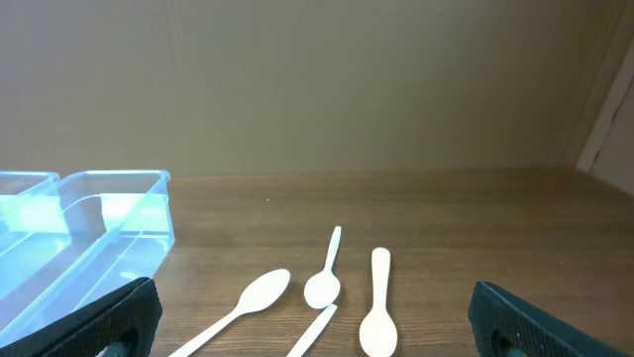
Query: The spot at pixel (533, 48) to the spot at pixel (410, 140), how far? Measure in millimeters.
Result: 251 mm
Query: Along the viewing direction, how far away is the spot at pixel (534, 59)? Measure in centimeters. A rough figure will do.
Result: 55 cm
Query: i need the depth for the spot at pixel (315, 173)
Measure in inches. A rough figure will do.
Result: 25 in
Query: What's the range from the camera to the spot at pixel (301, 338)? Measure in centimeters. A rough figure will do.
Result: 29 cm
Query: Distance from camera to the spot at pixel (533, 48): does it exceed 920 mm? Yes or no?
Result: No
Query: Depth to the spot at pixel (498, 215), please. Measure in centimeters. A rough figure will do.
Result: 48 cm
